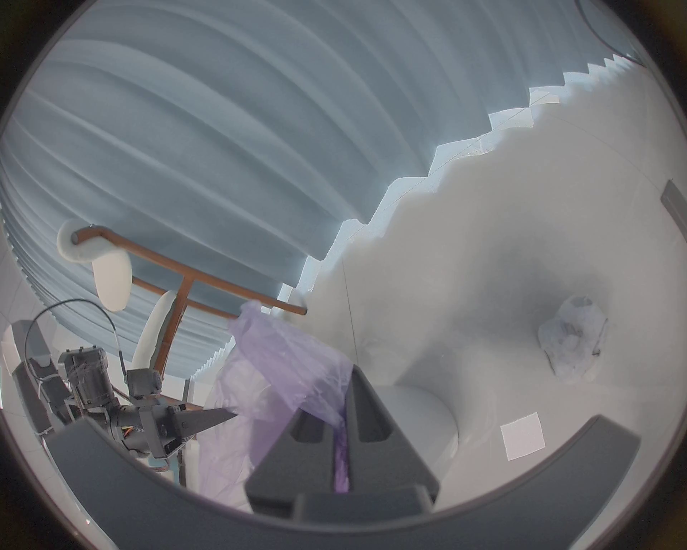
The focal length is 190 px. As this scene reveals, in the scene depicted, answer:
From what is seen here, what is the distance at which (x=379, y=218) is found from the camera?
1.762 ft

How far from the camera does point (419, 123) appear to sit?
35.6 cm

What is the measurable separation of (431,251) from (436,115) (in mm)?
352

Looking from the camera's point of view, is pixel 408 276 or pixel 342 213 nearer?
pixel 408 276

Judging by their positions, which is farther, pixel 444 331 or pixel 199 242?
pixel 199 242

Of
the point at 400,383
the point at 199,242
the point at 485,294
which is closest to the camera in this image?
the point at 485,294

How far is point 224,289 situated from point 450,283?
555mm

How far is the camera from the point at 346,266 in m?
0.56

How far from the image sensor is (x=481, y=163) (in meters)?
0.34

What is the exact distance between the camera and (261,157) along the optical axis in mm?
402

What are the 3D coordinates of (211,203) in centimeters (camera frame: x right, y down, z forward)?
(-39.6, -21.7, 46.4)

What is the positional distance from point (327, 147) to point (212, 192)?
301mm

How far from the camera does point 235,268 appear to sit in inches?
25.05

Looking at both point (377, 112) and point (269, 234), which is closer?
point (377, 112)

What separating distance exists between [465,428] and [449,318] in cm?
18.6

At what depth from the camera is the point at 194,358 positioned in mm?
1370

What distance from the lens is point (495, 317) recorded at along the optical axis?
0.24 metres

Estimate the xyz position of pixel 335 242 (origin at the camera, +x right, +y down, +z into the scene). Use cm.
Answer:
(-2.5, -11.6, 64.5)

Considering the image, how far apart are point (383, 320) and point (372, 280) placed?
4.39 inches

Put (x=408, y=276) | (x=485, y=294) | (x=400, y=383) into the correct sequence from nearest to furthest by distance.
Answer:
(x=485, y=294) → (x=400, y=383) → (x=408, y=276)

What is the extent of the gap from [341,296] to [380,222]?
0.800ft

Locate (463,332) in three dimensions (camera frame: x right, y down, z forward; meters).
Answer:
(0.204, 0.097, 0.273)

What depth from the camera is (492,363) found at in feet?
0.72
